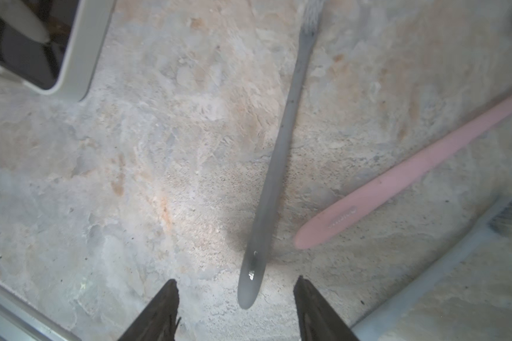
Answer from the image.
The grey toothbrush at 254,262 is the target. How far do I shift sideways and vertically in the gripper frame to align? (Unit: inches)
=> You'd move 0.4in right and 0.9in down.
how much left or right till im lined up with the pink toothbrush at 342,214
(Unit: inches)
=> I'd say 2.4in right.
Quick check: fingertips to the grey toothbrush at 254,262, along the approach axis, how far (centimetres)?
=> The grey toothbrush at 254,262: 3.5cm.
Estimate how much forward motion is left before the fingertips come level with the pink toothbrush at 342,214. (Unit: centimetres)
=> 3.3cm in the pointing direction.
